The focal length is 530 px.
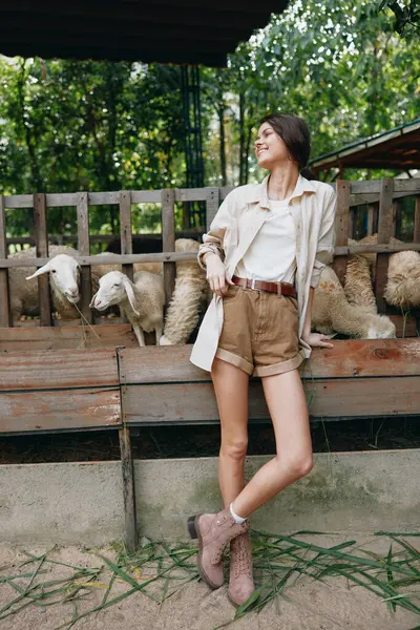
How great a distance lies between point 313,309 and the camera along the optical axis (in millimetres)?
3477

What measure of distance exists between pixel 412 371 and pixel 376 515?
869 mm

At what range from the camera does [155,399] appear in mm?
2980

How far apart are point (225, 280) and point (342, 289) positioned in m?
1.30

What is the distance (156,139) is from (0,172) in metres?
2.90

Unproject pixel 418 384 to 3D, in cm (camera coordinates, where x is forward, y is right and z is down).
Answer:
(304, 119, 40)

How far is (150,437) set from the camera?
394 centimetres

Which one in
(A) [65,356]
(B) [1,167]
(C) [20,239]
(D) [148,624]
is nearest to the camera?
(D) [148,624]

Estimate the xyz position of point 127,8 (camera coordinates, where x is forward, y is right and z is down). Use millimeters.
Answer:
(5469, -845, -3136)

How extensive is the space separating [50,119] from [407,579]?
929cm

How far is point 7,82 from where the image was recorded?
1028cm

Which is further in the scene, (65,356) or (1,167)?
(1,167)

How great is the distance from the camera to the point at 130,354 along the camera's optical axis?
2.99 meters

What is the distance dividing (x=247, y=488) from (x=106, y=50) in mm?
6081

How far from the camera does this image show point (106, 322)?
368cm

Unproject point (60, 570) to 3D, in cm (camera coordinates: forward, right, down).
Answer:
(286, -80, 137)

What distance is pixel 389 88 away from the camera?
953cm

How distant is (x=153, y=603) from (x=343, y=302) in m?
2.06

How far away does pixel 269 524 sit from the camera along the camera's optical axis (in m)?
3.09

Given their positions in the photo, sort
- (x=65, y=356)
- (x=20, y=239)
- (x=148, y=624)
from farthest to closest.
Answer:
1. (x=20, y=239)
2. (x=65, y=356)
3. (x=148, y=624)

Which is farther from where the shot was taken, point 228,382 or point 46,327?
point 46,327

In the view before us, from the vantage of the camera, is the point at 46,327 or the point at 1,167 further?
the point at 1,167

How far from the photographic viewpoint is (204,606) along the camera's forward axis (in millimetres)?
2557
